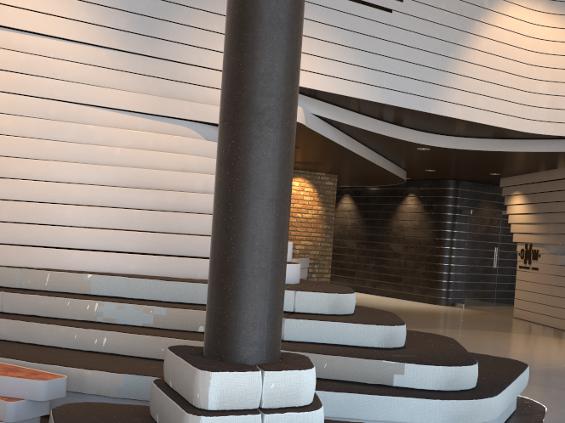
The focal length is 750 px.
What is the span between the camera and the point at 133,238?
6.06 m

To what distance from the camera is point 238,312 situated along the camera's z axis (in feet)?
11.3

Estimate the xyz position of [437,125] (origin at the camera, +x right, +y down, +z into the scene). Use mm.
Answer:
(2052, -1138, 10106)

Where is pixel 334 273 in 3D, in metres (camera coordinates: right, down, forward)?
(1.31, 1.58, 18.86)

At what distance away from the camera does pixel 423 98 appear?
9.09m

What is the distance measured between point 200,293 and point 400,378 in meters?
1.66

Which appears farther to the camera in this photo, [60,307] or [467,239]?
[467,239]

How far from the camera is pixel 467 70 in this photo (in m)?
9.52

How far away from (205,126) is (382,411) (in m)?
3.69

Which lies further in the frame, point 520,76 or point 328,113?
point 520,76

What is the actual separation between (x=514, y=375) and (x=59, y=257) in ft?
12.0

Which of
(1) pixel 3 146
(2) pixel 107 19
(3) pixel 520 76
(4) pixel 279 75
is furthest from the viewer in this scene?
(3) pixel 520 76

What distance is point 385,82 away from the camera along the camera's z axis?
28.6 ft

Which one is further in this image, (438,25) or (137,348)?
(438,25)

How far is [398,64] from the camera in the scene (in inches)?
348

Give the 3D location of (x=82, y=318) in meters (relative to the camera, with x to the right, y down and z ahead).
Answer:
(-1.50, 0.80, 5.54)

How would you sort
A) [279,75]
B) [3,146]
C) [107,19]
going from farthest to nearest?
[107,19]
[3,146]
[279,75]

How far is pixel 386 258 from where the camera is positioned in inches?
687

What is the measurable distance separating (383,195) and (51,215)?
1236 cm

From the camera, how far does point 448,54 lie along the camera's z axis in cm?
932

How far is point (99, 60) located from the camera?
6.73 metres

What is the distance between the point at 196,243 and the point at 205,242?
8 centimetres

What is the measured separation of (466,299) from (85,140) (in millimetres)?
11239
